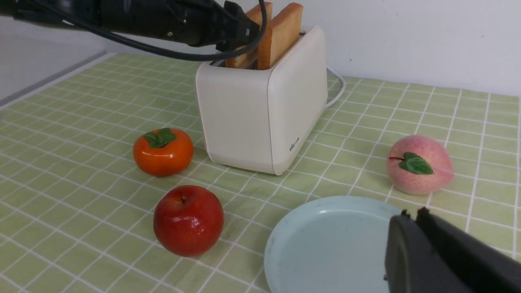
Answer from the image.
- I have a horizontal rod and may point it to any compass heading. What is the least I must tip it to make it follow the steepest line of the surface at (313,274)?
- 0 degrees
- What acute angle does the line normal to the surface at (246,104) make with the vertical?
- 87 degrees
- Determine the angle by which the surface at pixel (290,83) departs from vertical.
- 3 degrees
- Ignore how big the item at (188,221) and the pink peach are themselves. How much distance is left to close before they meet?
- 21.5 centimeters
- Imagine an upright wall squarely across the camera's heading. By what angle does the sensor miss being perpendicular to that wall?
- 57 degrees
